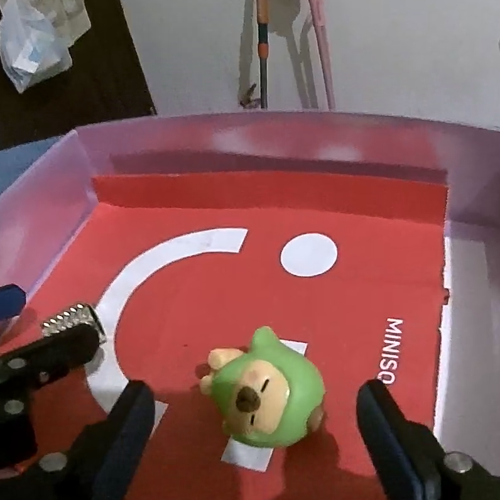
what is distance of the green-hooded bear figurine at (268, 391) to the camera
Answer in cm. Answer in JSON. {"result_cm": 13.4}
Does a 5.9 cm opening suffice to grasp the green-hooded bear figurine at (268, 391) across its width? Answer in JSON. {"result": true}
